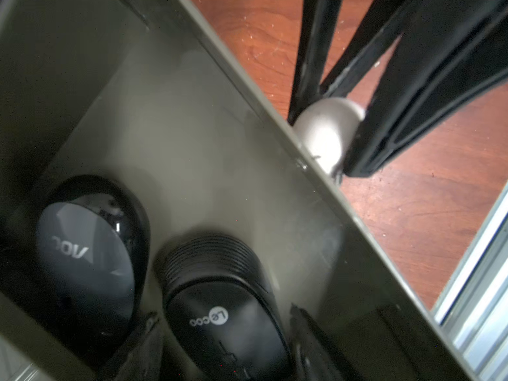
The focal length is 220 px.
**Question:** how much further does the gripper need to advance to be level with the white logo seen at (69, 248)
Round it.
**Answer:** About 2 cm.

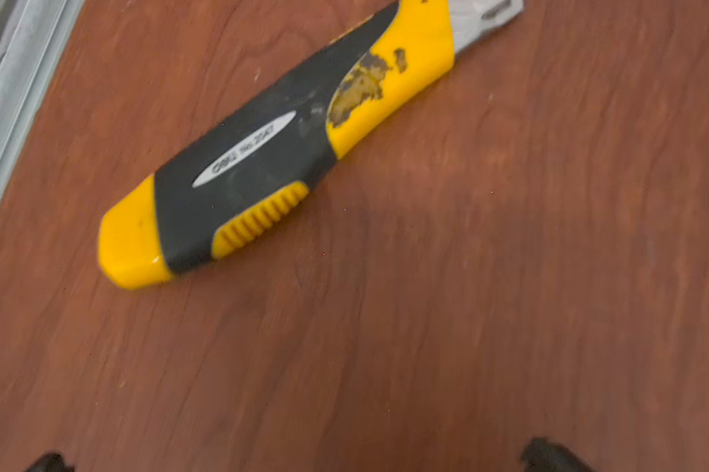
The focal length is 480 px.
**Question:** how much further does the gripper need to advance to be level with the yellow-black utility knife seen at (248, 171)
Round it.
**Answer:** About 7 cm.

